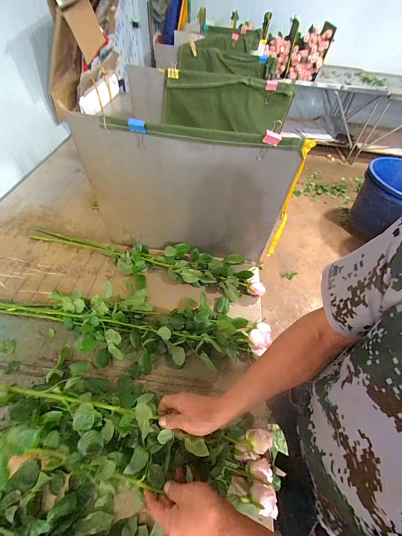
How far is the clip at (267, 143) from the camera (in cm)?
46.5
